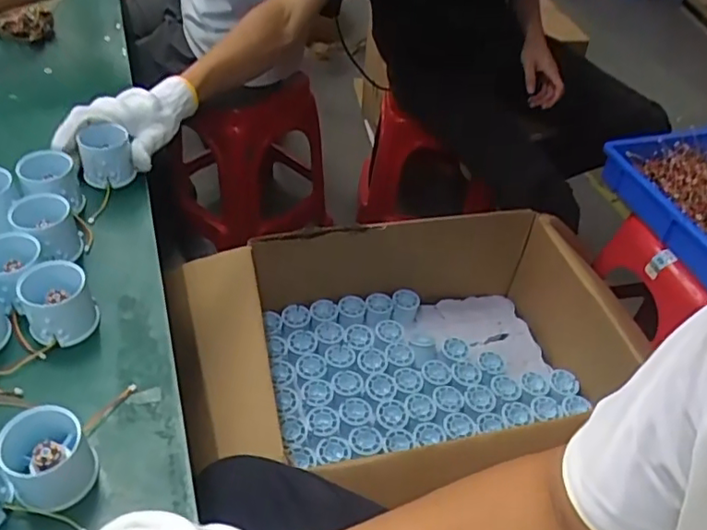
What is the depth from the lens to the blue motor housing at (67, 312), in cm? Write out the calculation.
Edges: (41, 262), (74, 345)
True size parallel to the image plane ≈ 7.5 cm
Apparent size = √((74 − 41)² + (345 − 262)²) = 89 px
Focal length ≈ 600 px
Depth = focal length × true size / apparent size = 600 × 7.5 / 89 = 50.6 cm
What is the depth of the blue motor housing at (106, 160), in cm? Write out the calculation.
Edges: (105, 122), (105, 189)
True size parallel to the image plane ≈ 7.3 cm
Apparent size = 189 − 122 = 67 px
Depth = focal length × true size / apparent size = 600 × 7.3 / 67 = 65.4 cm
